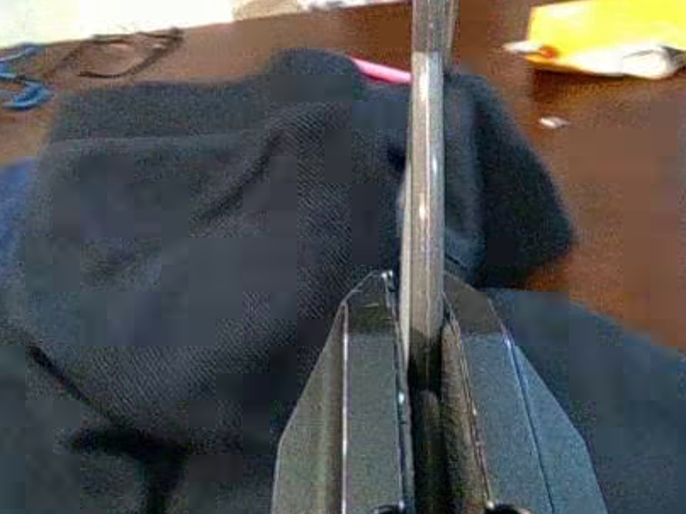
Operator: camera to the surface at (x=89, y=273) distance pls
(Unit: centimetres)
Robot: Roughly 17.7 cm from the viewpoint.
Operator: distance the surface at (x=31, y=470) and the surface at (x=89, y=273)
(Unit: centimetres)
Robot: approx 4.8 cm
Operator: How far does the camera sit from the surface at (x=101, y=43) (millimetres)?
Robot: The depth is 780 mm.
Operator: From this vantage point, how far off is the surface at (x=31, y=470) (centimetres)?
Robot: 16.7 cm, roughly.
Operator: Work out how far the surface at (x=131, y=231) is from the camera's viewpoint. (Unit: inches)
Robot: Its depth is about 7.0 in.
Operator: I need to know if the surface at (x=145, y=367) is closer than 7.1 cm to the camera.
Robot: no
